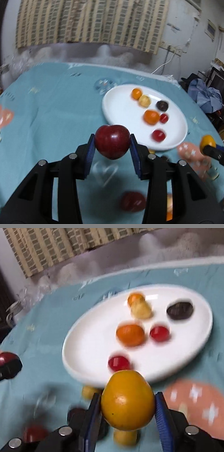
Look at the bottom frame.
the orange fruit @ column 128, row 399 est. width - 3.5 cm
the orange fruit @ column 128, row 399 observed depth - 10.4 cm
